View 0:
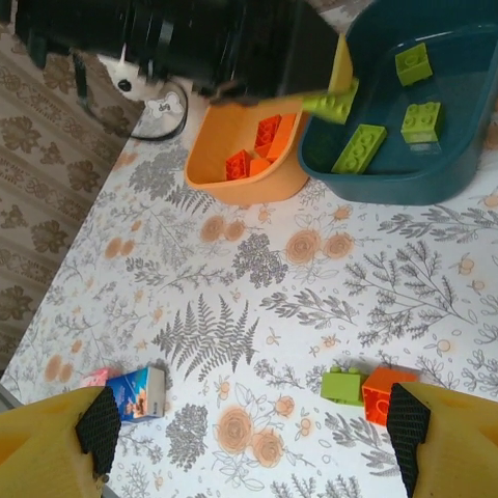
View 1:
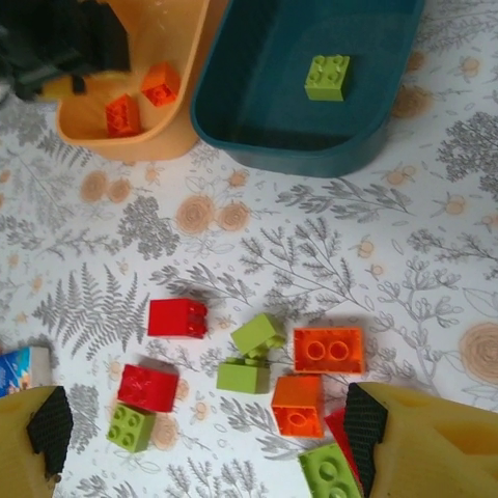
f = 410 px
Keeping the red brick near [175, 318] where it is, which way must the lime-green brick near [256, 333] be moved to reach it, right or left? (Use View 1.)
left
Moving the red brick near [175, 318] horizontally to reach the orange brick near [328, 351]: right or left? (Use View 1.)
right
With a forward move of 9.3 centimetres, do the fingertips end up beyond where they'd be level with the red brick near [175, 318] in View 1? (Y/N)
N
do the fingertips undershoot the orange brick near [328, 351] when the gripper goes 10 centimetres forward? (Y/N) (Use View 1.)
Y
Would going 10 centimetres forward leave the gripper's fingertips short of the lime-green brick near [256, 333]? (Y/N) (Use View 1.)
Y
